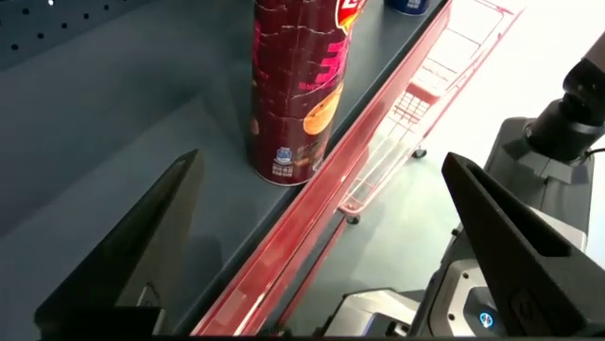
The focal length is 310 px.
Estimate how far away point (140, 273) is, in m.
0.076
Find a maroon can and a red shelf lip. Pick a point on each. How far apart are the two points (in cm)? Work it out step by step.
Maroon can: at (301, 27), depth ≈ 15.5 cm
Red shelf lip: at (236, 315), depth ≈ 22.5 cm
Gap in the image plane ≈ 18.2 cm
Depth gap = 22.5 − 15.5 = 7.0 cm
Straight-line distance = √(gap in the image plane² + depth gap²) = √(18.2² + 7.0²) = 19.5 cm
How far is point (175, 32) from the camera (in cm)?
35.9
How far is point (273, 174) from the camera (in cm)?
25.9
